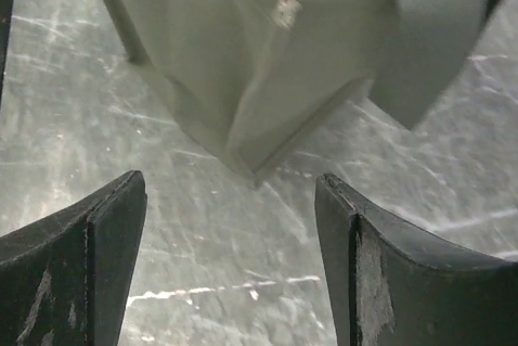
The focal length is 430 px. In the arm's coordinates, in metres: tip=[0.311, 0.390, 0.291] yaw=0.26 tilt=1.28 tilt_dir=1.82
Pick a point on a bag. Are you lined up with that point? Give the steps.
Bag: pixel (212, 25)
Going straight down, the gripper lands at: (236, 259)
Gap right in the picture: about -0.016 m
Gap up in the picture: about 0.116 m
Picture right, in the arm's axes = (cos(yaw), sin(yaw)) = (cos(0.26), sin(0.26)) = (0.966, 0.257)
Picture up, in the arm's axes = (-sin(yaw), cos(yaw)) = (-0.257, 0.966)
Move = gap right * picture right + gap up * picture up = -0.016 * (0.966, 0.257) + 0.116 * (-0.257, 0.966) = (-0.045, 0.108) m
Goal = tip + move = (0.311, 0.390) + (-0.045, 0.108) = (0.266, 0.498) m
Length of the move = sqrt((-0.045)^2 + 0.108^2) = 0.117 m
Lined up (within 0.02 m)? 0.117 >= 0.02, so no
